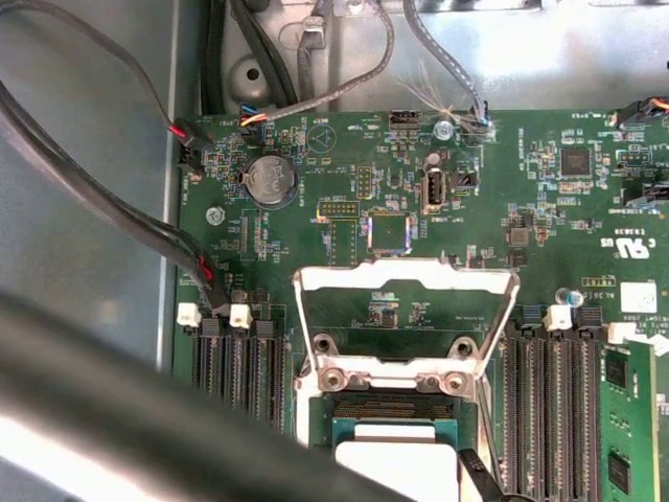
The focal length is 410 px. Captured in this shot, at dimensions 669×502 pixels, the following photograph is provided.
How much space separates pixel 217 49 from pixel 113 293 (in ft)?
0.42

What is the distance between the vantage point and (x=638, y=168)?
16.1cm

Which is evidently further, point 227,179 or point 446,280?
point 227,179

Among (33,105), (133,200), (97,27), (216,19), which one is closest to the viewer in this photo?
(33,105)

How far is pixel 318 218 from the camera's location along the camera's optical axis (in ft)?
0.56

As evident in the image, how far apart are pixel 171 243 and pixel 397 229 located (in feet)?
0.29

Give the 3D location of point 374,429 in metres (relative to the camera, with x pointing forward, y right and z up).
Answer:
(0.149, 0.014, -0.063)

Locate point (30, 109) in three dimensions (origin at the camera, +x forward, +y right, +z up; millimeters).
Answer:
(101, -75, 36)

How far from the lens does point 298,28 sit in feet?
0.64

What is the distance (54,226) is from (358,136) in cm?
11.3

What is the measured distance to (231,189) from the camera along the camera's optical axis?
0.17 metres

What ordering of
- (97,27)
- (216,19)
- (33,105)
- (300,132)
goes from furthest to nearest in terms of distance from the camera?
(216,19) > (300,132) > (97,27) > (33,105)

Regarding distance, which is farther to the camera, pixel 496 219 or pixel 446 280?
pixel 496 219

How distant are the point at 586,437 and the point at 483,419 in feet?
0.12

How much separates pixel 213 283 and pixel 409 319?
0.08 m

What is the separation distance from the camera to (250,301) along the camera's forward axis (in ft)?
0.56

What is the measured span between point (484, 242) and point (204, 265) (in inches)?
4.23

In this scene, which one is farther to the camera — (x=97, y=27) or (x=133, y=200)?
(x=133, y=200)

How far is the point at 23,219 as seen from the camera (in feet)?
0.33

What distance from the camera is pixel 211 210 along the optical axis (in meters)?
0.17

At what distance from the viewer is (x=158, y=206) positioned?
0.17m

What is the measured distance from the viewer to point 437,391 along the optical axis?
15.8cm

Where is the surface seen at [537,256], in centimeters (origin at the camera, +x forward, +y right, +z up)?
(16.2, 8.0, 0.0)
